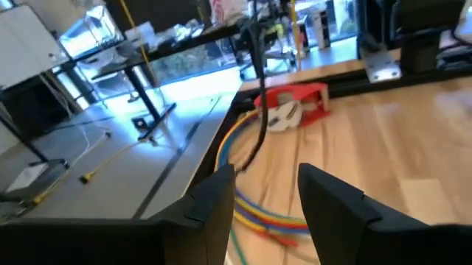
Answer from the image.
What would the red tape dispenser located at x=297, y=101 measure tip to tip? Approximately 11.2 centimetres.
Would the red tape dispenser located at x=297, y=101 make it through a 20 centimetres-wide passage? Yes.
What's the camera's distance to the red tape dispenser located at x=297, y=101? Approximately 42.8 centimetres.
